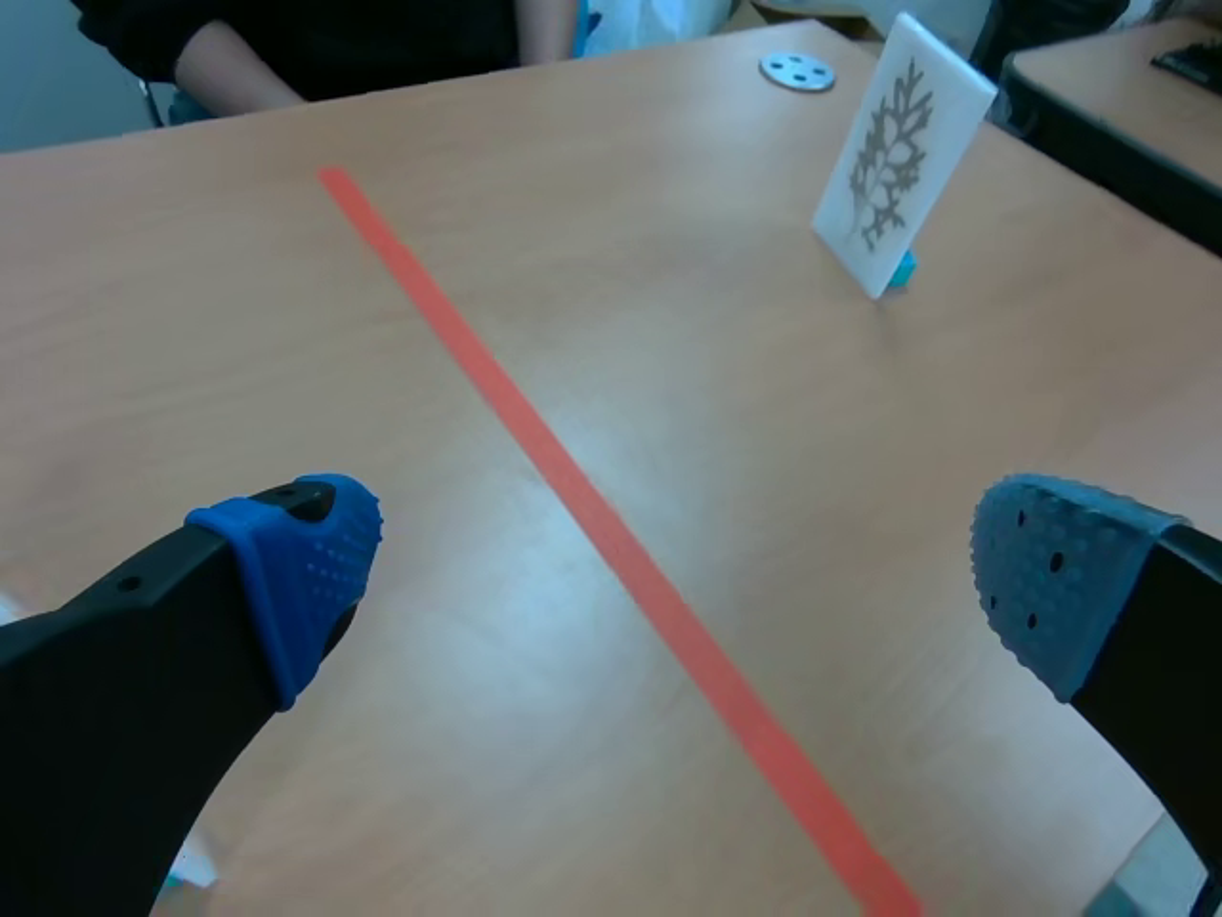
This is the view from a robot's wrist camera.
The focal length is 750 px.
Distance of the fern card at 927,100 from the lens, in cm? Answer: Roughly 43.3cm.
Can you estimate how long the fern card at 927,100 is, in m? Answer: Roughly 0.137m.
